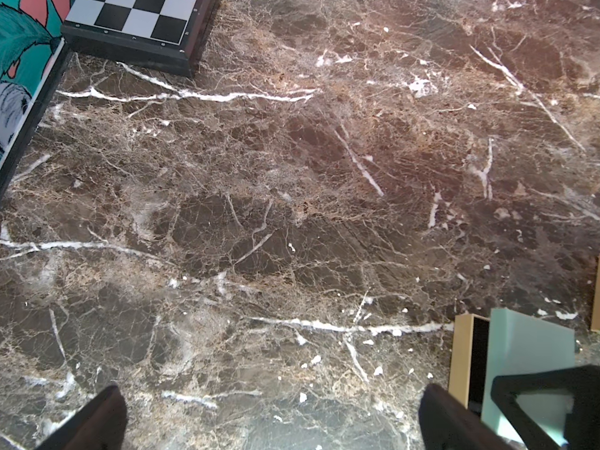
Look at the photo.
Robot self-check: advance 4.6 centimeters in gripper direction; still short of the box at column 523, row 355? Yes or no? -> Yes.
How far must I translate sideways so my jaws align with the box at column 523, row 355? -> Right by 17.8 centimeters.
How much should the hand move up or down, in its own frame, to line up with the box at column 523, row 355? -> Down by 8.2 centimeters.
